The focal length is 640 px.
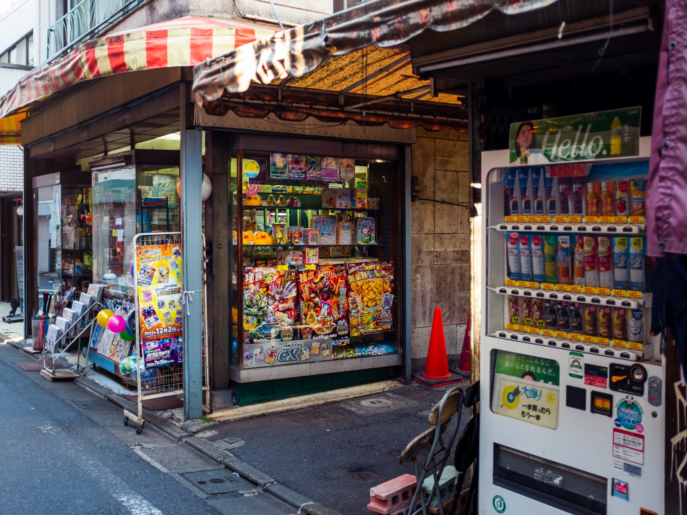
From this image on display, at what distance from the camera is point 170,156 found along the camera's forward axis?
901cm

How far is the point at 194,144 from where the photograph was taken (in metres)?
7.27

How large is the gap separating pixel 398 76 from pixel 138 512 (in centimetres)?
433

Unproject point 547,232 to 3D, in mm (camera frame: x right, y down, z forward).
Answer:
(1315, -161, 4111)

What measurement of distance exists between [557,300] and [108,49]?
4906 mm

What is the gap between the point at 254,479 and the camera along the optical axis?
5.76m

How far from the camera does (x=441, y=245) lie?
9.57 meters

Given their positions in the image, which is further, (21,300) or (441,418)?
(21,300)

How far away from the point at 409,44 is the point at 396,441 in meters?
4.12

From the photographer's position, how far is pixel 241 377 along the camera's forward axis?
25.3 ft

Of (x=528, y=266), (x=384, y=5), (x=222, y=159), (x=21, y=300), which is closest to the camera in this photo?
(x=384, y=5)

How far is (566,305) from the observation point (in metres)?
4.15

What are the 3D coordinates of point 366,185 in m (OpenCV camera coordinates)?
(0.32, -1.01, 8.91)

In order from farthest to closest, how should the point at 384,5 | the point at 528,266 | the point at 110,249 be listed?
the point at 110,249 → the point at 528,266 → the point at 384,5

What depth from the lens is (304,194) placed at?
8.50m

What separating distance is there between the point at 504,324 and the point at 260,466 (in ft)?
9.49

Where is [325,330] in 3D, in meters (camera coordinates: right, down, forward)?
(-0.24, 0.97, 8.53)

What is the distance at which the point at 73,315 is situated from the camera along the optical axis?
9970 mm

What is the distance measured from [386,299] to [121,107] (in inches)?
183

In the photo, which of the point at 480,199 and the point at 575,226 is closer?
the point at 575,226

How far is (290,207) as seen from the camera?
27.6ft

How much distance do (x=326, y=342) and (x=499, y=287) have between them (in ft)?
14.4

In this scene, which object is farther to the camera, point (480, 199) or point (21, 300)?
point (21, 300)
